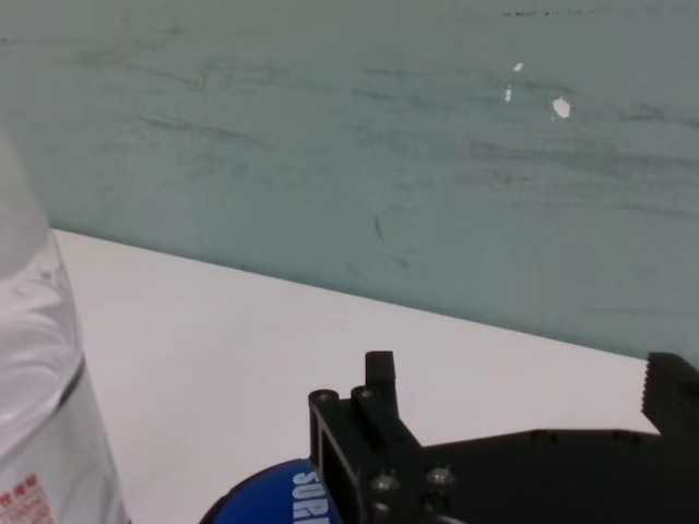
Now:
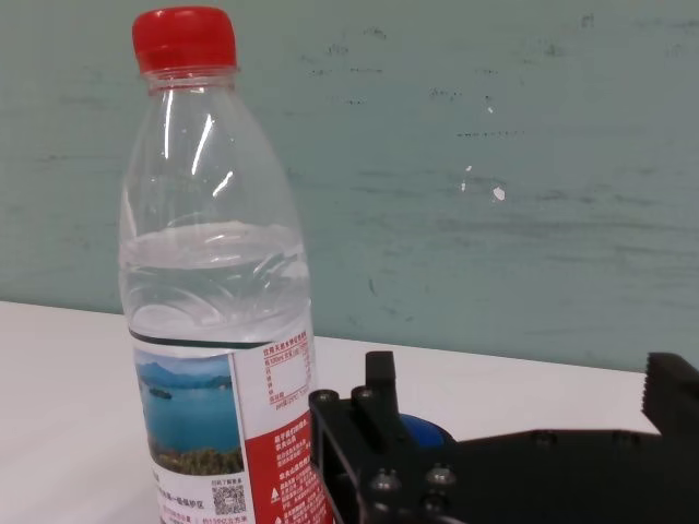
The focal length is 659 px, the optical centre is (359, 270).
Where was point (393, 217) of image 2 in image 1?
[408, 136]
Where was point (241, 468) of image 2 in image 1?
out of view
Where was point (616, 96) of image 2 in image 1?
out of view
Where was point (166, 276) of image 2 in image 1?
out of view
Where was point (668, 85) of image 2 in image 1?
out of view
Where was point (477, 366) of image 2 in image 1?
[511, 351]
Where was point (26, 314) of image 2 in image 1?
out of view
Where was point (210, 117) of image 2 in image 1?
out of view
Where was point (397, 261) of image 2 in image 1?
[411, 197]
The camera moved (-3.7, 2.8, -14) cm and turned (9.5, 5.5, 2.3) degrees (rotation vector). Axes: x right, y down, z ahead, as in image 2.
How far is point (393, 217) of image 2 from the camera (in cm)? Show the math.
Same point in image 1: (408, 136)
Lens distortion: small
Corrected for the turn = (408, 136) rotated by (-9.5, -5.5, -2.3) degrees = (341, 247)
Parallax in x = 341 - 393 = -52 px
Pixels from centre = 341 - 359 = -18 px
Depth = (focal length * move right - pixels from centre * move ahead) / parallax = (659 * (-3.7) - (-18) * (-14)) / (-52) = (-2438.3 - 252) / (-52) = -2690.3 / (-52) = 51.7 cm
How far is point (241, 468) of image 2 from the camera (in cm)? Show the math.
Same point in image 1: out of view, so can't triangulate
Depth by eye ≈ 21.7 cm
